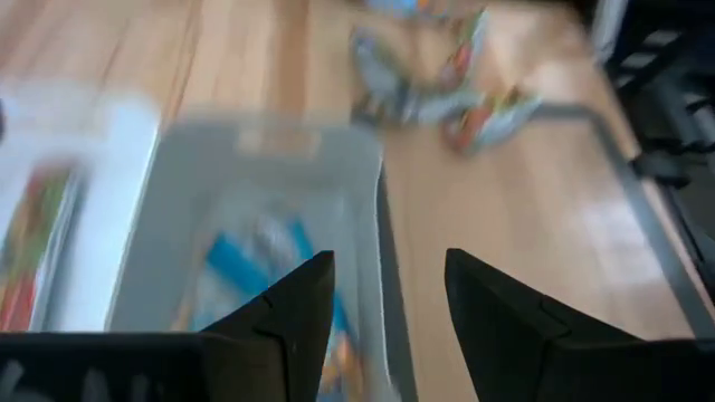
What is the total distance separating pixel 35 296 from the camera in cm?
21.8

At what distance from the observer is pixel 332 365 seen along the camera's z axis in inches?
8.79

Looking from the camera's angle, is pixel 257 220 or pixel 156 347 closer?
pixel 156 347

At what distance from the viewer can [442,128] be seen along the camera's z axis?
35.6 cm

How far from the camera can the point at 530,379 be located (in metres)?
0.064

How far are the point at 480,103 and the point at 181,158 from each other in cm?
26.8

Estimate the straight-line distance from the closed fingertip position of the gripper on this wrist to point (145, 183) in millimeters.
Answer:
159

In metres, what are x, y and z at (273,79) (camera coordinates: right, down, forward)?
(-0.085, -0.122, 0.353)

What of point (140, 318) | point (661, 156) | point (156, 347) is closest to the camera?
point (156, 347)

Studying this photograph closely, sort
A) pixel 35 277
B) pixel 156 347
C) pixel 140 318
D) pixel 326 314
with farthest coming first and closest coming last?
pixel 35 277, pixel 140 318, pixel 326 314, pixel 156 347

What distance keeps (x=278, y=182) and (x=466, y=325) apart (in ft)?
0.734

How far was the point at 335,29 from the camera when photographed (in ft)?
1.312

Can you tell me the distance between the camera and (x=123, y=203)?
267 mm

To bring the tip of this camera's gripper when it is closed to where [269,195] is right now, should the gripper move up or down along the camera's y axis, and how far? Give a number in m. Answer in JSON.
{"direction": "up", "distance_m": 0.026}

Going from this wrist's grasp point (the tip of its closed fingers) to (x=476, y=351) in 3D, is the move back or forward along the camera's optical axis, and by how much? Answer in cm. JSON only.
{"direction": "back", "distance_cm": 2.5}

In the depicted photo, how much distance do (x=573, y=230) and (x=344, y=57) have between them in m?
0.282

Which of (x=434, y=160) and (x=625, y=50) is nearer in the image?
(x=434, y=160)

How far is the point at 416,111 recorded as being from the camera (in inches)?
13.49

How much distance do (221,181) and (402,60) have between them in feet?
0.775

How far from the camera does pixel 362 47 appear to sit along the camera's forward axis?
1.175 ft

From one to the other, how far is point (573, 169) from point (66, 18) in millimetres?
518

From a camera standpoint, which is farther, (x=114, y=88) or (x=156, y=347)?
(x=114, y=88)

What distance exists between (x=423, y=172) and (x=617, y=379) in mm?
290

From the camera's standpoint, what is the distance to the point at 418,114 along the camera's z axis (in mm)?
346

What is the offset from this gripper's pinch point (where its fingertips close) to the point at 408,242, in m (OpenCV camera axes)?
(0.029, 0.012, 0.185)

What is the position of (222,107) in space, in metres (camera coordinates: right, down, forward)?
(-0.125, -0.089, 0.328)

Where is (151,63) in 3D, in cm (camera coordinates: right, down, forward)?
(-19.7, -13.4, 33.9)
